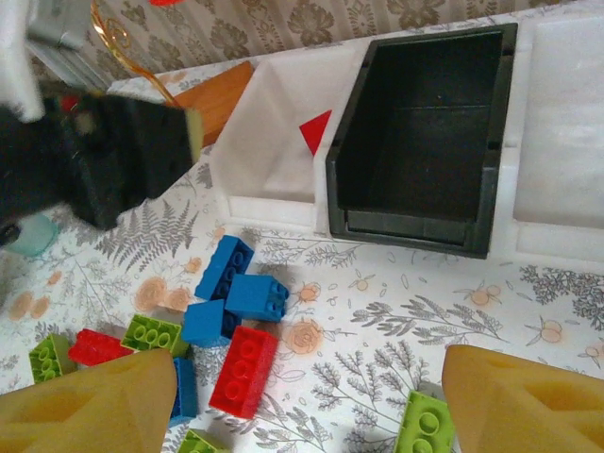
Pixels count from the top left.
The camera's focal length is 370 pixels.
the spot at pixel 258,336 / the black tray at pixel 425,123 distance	256 mm
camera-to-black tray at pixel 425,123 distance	364 mm
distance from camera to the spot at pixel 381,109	348 mm
